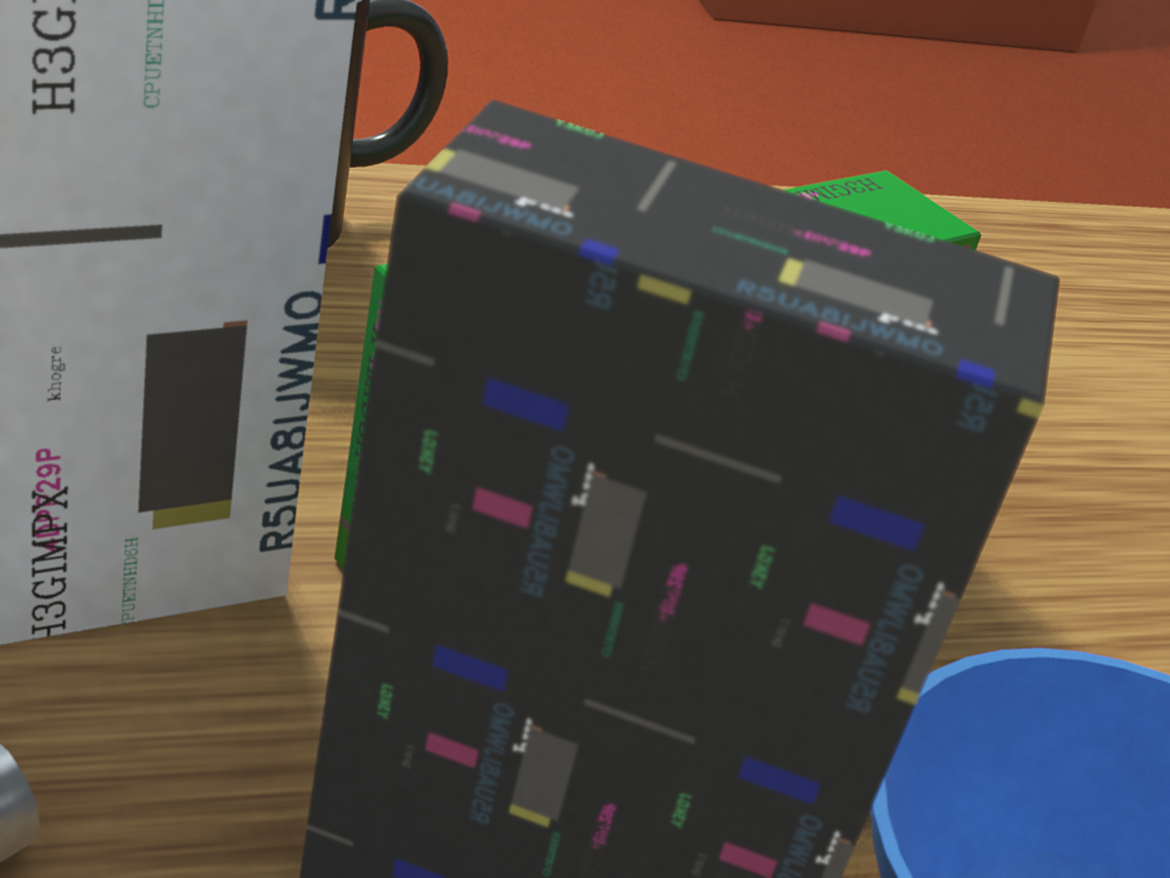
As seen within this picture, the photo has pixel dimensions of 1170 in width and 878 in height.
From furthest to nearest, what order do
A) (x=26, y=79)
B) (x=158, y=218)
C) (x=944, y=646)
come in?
(x=944, y=646) → (x=158, y=218) → (x=26, y=79)

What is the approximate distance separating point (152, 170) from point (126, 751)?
131 millimetres

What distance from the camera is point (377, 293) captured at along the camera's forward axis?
1.267 ft

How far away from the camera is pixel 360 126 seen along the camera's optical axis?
215.8cm

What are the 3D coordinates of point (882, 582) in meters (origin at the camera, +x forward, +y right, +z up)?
(0.246, 0.044, -0.021)

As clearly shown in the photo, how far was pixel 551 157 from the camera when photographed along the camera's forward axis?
0.254 metres

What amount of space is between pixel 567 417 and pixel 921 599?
0.059 m

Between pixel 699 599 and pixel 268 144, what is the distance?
0.146 metres

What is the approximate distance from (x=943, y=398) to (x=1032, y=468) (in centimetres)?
32.8

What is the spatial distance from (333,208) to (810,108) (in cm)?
203.6

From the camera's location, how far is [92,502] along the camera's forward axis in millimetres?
375

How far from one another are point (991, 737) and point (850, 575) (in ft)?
0.538

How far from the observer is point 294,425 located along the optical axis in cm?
38.8

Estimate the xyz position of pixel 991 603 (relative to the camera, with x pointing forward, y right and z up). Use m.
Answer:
(0.476, 0.117, -0.048)

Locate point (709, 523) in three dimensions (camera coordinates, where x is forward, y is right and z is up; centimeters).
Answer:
(24.9, 1.9, -1.3)

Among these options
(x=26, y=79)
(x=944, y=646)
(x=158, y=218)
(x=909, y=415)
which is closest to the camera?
(x=909, y=415)

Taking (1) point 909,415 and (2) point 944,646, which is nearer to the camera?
(1) point 909,415

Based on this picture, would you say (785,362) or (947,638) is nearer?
(785,362)

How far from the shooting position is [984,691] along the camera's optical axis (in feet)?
1.271

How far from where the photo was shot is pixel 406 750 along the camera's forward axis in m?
0.294

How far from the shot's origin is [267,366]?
374 mm

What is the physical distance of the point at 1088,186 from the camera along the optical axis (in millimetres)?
2466
